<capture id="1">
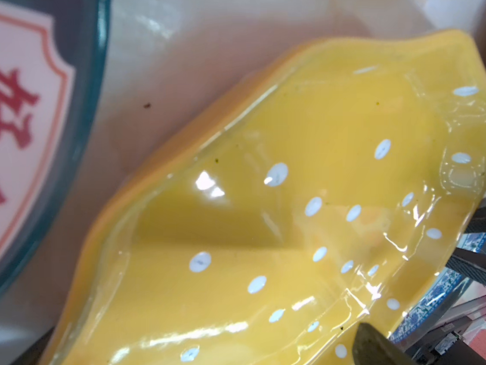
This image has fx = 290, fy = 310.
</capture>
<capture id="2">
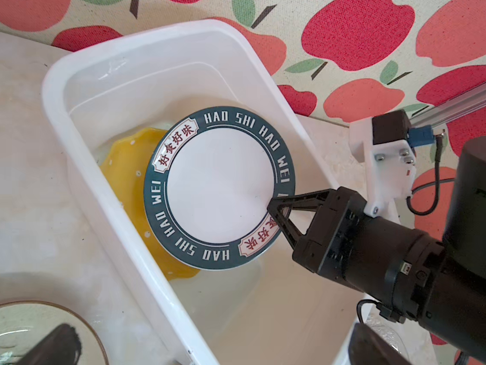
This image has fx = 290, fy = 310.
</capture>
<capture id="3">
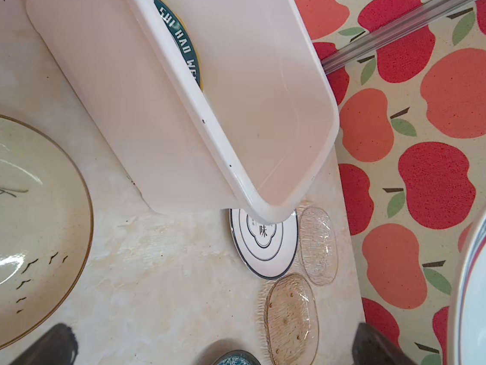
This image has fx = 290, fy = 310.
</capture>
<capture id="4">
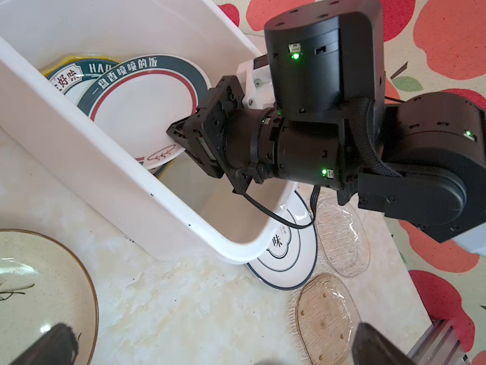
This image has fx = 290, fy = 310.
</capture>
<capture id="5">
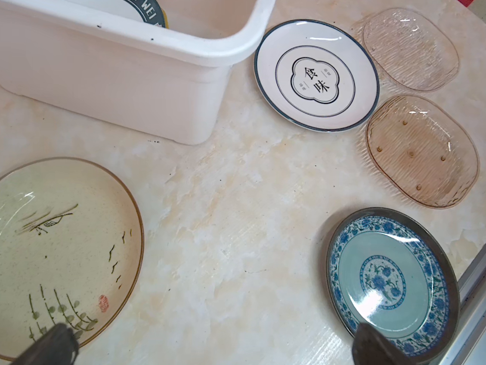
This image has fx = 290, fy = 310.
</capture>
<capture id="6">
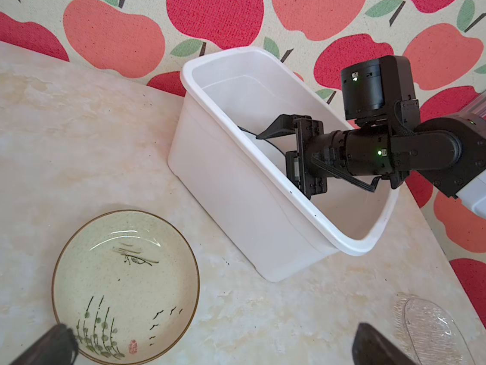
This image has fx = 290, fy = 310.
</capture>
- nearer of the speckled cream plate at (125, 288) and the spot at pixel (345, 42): the speckled cream plate at (125, 288)
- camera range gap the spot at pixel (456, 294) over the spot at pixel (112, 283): 13.3 inches
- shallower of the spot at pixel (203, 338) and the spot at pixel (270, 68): the spot at pixel (203, 338)
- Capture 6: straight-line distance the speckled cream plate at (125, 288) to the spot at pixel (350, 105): 13.8 inches
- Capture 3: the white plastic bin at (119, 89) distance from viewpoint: 10.3 inches
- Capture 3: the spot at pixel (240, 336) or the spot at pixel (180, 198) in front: the spot at pixel (180, 198)
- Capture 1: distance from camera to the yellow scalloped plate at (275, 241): 4.6 inches
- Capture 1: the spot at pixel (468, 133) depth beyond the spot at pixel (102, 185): 2.2 inches
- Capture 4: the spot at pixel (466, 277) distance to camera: 27.4 inches
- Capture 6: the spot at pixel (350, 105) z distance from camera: 14.0 inches
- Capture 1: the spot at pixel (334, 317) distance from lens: 6.9 inches
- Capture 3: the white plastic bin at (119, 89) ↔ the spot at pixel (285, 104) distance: 9.2 inches
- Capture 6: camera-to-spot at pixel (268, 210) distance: 15.5 inches
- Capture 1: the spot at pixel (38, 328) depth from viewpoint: 3.4 inches
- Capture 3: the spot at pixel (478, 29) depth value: 26.5 inches
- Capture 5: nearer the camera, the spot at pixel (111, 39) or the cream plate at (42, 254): the spot at pixel (111, 39)
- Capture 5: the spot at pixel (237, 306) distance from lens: 12.3 inches
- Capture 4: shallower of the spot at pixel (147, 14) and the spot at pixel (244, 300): the spot at pixel (147, 14)
